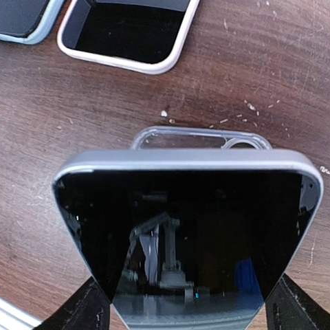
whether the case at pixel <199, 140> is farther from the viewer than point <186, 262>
Yes.
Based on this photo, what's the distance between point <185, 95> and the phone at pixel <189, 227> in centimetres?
My estimate is 8.0cm.
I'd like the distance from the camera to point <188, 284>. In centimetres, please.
8.1cm or so.
